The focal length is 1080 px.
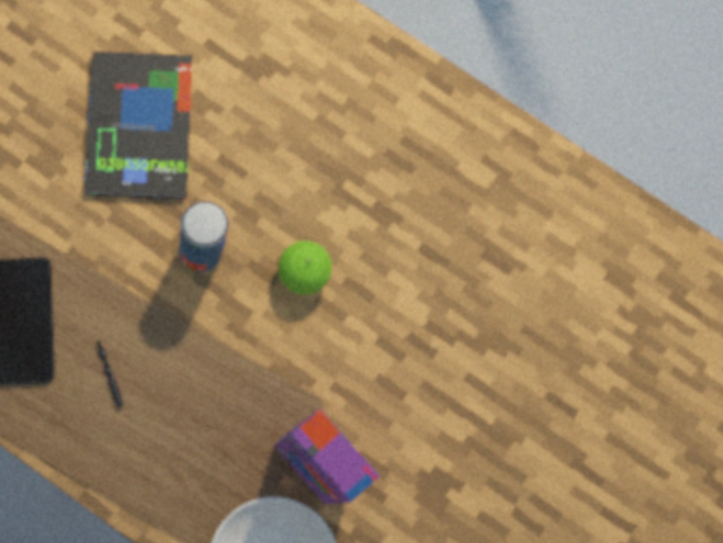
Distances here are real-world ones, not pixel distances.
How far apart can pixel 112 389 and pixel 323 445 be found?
0.29 meters

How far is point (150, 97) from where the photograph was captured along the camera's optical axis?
1329mm

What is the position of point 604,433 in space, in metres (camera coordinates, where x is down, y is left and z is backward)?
(0.194, -0.285, -1.351)

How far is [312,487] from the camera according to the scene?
49.64 inches

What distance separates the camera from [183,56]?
134.8 centimetres

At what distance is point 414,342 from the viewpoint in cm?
133.4

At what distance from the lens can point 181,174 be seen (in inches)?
51.75

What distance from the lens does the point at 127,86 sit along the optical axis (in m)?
1.33

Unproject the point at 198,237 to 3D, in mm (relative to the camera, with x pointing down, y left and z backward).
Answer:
(-37, 177, -1177)

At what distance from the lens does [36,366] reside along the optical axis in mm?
1233

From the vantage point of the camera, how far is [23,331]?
4.067ft

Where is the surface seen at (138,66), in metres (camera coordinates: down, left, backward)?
(-0.256, 0.276, -1.335)

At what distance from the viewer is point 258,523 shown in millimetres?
1242
